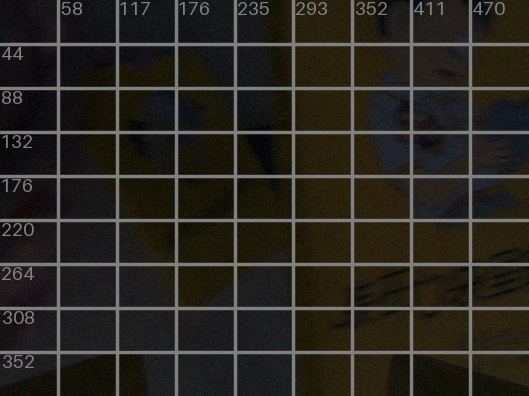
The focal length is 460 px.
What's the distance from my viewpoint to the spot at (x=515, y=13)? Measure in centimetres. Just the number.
18.5
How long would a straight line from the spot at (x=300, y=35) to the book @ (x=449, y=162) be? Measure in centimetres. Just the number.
7.1
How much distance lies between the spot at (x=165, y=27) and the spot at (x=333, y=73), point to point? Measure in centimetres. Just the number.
34.8
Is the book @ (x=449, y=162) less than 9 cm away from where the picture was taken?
no
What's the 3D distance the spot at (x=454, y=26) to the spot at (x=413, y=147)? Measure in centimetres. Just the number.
5.3
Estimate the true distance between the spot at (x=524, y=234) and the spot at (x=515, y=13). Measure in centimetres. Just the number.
8.9
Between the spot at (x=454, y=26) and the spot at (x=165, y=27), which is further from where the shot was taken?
spot at (x=165, y=27)
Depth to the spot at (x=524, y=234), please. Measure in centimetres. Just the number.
17.1
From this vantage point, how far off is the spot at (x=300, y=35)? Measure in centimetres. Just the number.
16.0
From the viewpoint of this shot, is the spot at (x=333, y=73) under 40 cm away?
yes
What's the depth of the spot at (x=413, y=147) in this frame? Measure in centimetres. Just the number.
16.8
